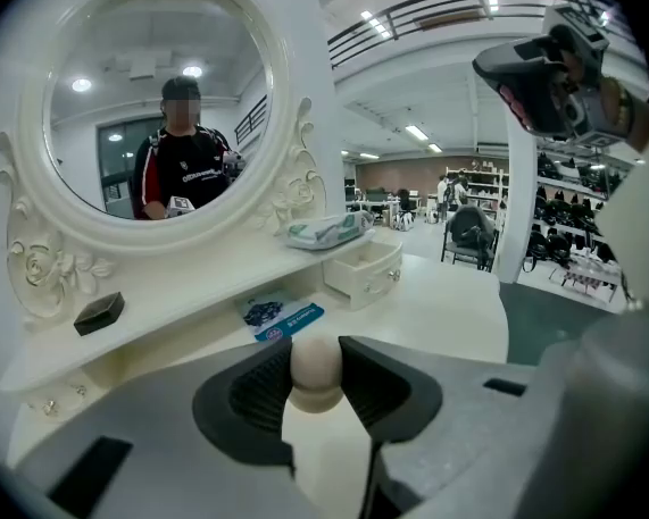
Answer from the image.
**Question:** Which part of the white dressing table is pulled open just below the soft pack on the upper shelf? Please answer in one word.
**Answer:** Drawer

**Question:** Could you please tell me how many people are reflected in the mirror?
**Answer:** One person

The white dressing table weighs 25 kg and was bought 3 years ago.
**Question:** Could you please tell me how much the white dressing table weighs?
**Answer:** The white dressing table weighs 25 kg.

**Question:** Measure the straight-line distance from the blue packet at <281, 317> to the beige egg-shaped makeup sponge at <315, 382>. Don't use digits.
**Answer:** Eight inches.

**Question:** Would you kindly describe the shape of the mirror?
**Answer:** The mirror has a rounded, oval shape.

